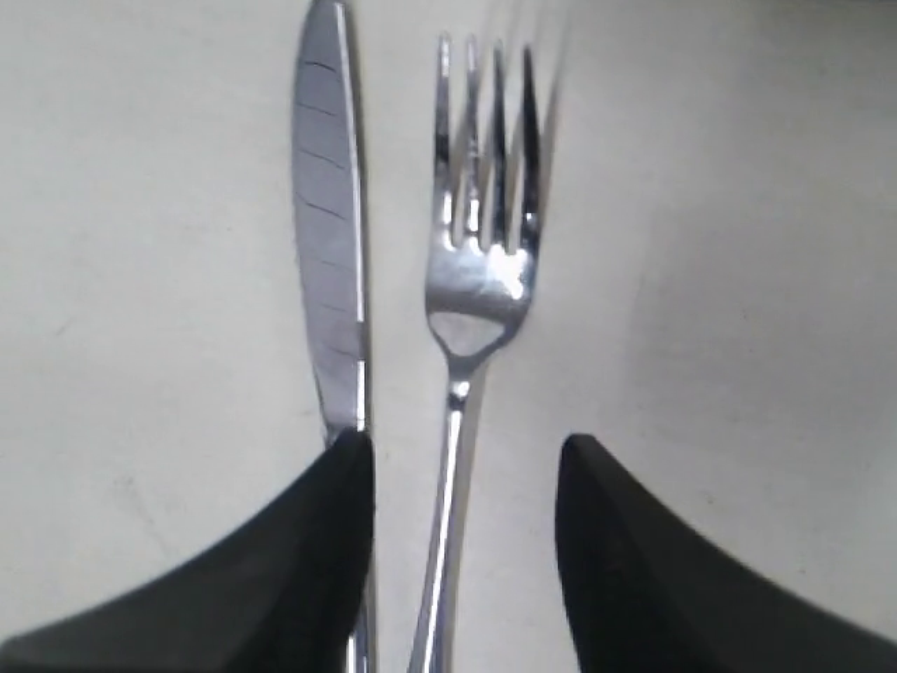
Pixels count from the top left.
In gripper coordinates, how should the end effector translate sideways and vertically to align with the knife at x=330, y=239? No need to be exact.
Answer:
Left by 3 cm, up by 3 cm.
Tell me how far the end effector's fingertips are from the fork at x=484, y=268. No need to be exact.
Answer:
6 cm.
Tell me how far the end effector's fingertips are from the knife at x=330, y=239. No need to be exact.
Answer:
7 cm.
